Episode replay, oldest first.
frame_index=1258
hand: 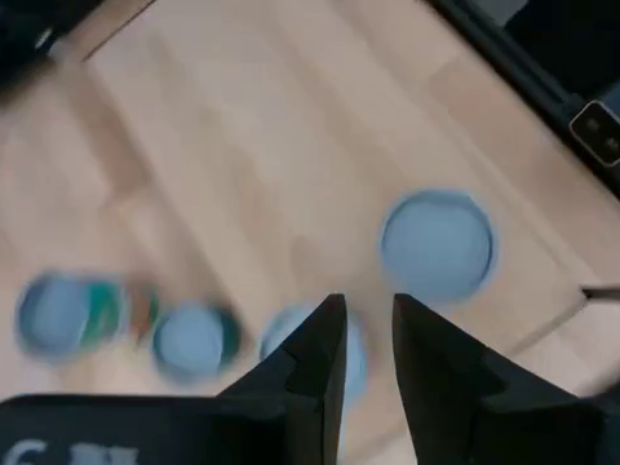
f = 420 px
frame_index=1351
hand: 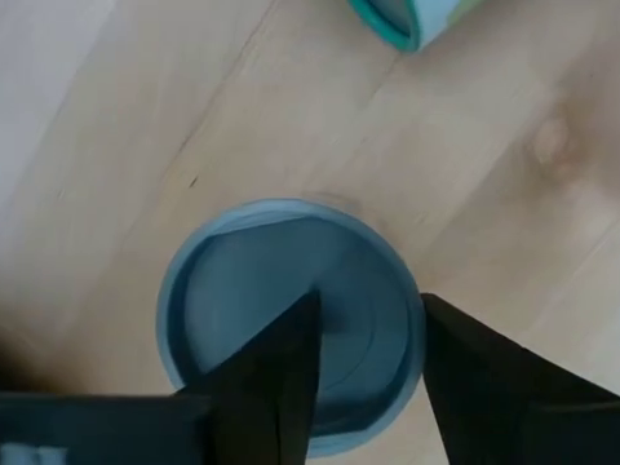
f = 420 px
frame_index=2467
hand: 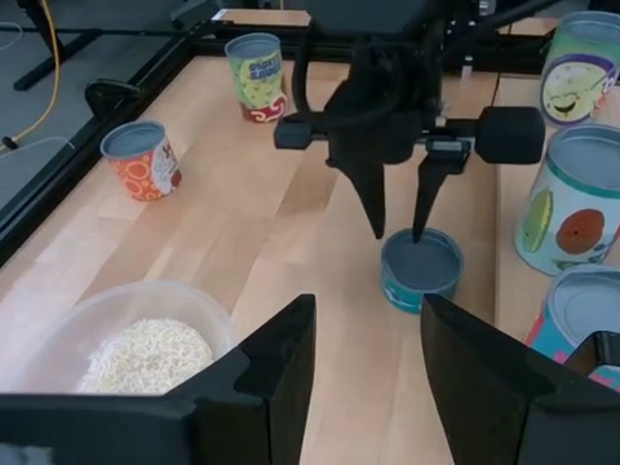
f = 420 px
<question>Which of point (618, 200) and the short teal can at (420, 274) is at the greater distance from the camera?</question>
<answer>Probably the short teal can at (420, 274).</answer>
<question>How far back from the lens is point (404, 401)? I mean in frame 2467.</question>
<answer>About 28.8 cm from the camera.</answer>
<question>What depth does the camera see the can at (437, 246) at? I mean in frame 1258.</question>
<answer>Estimated at 23.5 cm.</answer>
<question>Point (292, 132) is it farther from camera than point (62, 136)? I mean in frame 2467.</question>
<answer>nope</answer>
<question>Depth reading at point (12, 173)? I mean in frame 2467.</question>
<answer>About 191.3 cm from the camera.</answer>
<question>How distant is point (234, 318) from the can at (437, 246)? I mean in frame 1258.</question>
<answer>About 19.4 cm.</answer>
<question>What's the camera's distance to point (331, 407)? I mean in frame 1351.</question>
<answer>That's 10.5 cm.</answer>
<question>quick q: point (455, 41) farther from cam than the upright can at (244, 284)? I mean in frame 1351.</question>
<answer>yep</answer>
